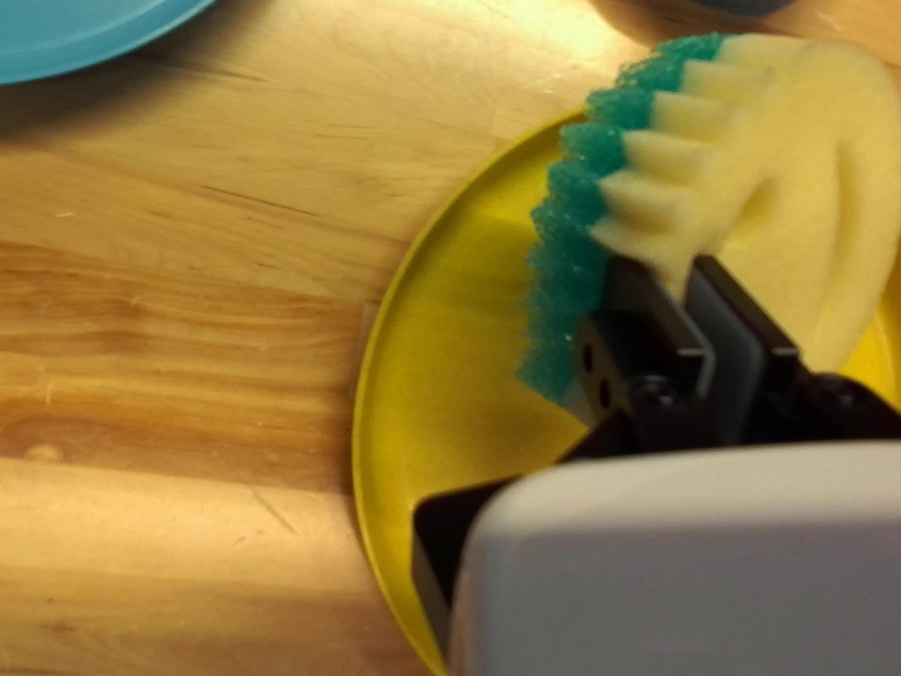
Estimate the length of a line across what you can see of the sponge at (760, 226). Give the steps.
Physical size ≈ 9.0 cm
Edges: (536, 209), (897, 237)
Size in pixels = √((897 - 536)² + (237 - 209)²) = 362 px
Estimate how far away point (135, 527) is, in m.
0.24
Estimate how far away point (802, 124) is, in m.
0.15
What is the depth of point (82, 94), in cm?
22.9
